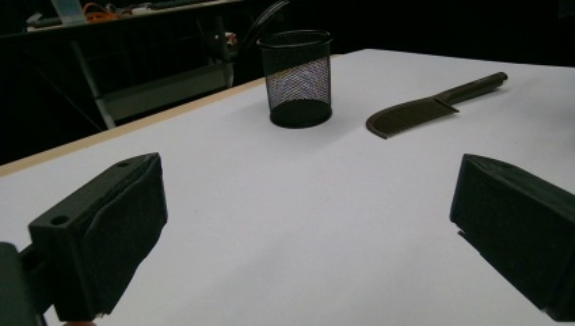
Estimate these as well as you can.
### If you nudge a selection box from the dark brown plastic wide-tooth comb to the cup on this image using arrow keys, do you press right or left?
left

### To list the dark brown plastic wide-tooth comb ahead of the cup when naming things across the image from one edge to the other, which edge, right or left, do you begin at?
right

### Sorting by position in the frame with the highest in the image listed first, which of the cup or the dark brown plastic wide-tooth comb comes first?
the cup

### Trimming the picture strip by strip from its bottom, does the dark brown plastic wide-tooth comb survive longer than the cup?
no

